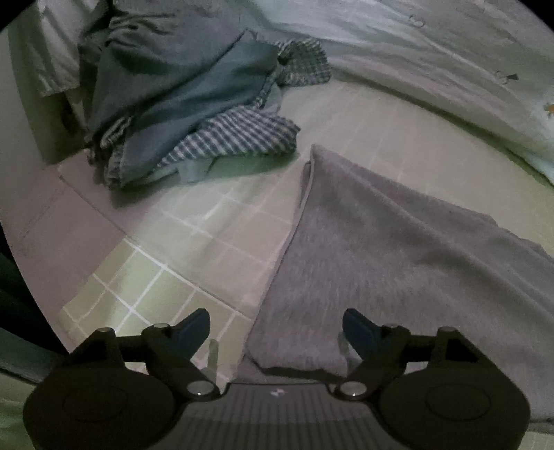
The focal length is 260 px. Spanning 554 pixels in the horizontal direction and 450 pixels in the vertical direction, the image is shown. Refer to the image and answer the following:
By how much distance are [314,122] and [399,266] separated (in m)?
0.240

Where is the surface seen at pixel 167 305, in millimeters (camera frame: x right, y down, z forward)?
(-89, 46, 190)

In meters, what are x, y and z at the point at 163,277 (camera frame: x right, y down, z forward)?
(-0.097, 0.025, 0.204)

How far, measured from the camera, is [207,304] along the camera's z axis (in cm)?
19.2

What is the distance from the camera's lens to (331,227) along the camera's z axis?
233 mm

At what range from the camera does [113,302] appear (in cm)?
18.9

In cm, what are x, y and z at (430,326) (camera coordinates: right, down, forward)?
(12.6, 6.5, 18.0)

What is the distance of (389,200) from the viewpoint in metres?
0.241

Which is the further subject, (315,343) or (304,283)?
(304,283)

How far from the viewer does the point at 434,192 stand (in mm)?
268

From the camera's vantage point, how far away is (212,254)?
0.216m

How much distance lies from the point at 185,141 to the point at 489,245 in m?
0.358

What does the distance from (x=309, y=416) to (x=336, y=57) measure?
0.578 m

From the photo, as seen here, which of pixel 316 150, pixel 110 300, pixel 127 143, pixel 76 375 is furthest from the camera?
pixel 316 150

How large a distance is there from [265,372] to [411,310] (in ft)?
0.413

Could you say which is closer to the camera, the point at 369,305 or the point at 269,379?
the point at 269,379

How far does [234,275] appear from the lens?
0.206m

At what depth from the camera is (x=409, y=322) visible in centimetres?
18.3

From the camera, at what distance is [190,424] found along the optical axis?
0.044 m

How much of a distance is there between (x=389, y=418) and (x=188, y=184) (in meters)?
0.273

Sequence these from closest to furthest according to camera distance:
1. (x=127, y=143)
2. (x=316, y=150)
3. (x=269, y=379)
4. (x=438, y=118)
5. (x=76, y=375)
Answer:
(x=76, y=375) → (x=269, y=379) → (x=127, y=143) → (x=316, y=150) → (x=438, y=118)

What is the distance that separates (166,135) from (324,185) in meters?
0.177

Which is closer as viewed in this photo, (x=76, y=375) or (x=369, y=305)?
(x=76, y=375)
